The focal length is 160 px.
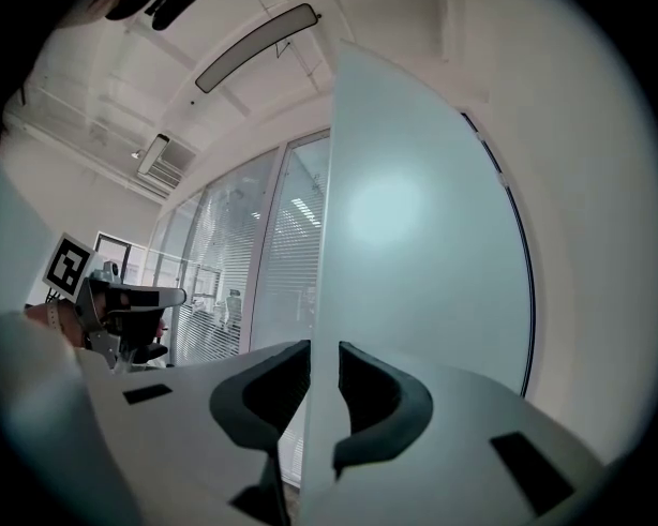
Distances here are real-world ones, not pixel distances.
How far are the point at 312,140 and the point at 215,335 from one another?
5.124 ft

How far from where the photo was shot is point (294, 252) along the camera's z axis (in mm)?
838

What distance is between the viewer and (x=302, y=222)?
2.839 ft

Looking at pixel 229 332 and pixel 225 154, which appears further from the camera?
pixel 225 154

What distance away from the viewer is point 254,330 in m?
0.805

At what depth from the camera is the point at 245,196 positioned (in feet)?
3.692

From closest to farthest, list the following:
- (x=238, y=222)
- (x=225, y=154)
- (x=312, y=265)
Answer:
(x=312, y=265) → (x=238, y=222) → (x=225, y=154)

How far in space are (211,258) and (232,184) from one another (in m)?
0.713

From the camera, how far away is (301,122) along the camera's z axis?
1.128 metres

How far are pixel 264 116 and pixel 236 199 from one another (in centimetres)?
136.2

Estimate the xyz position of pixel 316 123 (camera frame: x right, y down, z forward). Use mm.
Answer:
(-95, -1104, 1043)

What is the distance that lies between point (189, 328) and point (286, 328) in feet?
3.499

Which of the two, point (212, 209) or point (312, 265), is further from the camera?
point (212, 209)

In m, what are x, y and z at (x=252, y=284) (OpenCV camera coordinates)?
(-0.442, 0.124, 0.876)

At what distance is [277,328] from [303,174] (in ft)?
3.066

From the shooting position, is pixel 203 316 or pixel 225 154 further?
pixel 225 154

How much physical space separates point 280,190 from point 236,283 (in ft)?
2.205

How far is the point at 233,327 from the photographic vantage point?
866mm

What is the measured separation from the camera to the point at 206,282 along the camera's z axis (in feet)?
3.548

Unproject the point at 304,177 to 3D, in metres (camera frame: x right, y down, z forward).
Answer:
(-0.152, -0.545, 0.948)

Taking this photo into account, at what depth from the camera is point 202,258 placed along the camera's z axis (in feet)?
3.885

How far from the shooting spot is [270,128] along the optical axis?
1.324 meters

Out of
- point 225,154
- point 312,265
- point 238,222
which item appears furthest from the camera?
point 225,154
